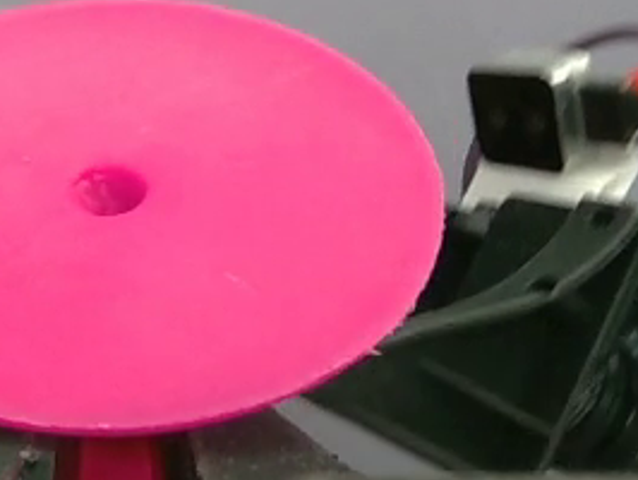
depth of the spot at x=610, y=186
Answer:
14.2 inches
Determine the distance from the spot at x=610, y=186 to the spot at x=459, y=145.
Answer:
11.6 inches
Find the depth of the spot at x=586, y=375.
Answer:
12.0 inches
Depth reading at the spot at x=540, y=464?
Answer:
11.8 inches
